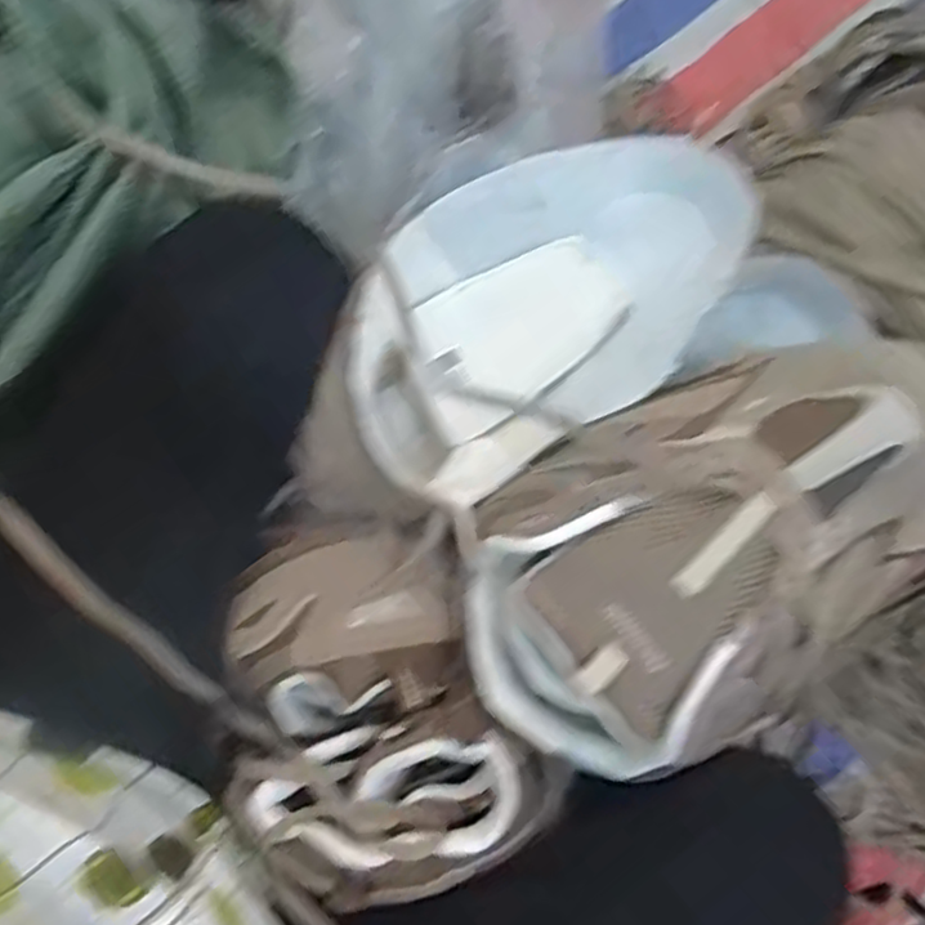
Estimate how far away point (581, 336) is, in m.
0.45
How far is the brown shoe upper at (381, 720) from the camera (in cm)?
43.0
